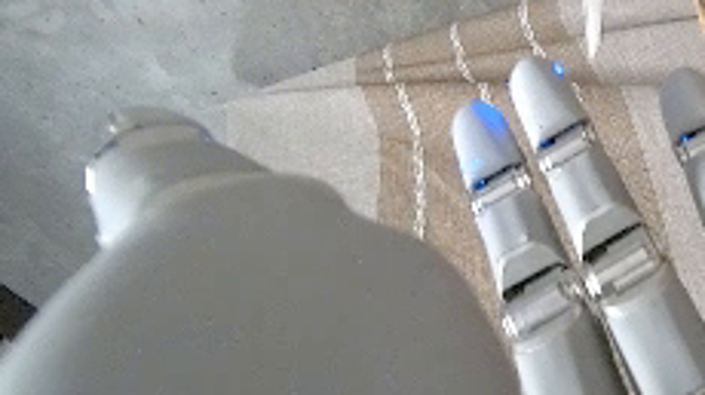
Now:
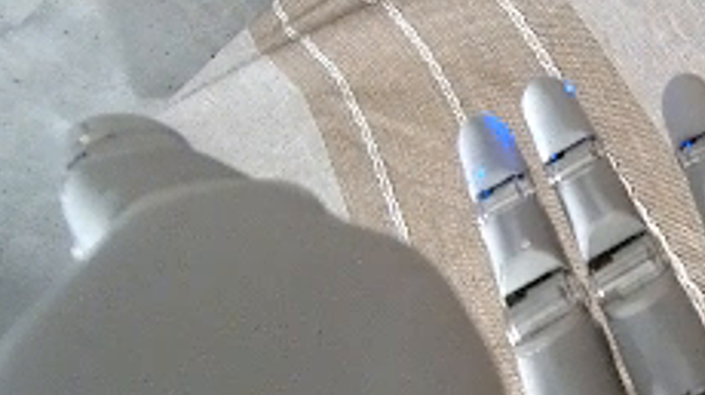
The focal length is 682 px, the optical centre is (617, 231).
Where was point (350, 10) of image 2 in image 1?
[448, 80]
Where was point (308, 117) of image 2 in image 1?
[374, 153]
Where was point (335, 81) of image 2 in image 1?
[411, 132]
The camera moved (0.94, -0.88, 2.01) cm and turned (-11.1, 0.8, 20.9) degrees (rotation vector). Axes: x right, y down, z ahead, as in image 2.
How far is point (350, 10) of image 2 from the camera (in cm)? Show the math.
In image 1: (448, 80)
Lens distortion: small, but non-square pixels can throw off triangulation
Depth ≈ 87.5 cm
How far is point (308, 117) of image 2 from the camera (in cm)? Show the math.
In image 1: (374, 153)
Lens distortion: small, but non-square pixels can throw off triangulation
Depth ≈ 84.5 cm
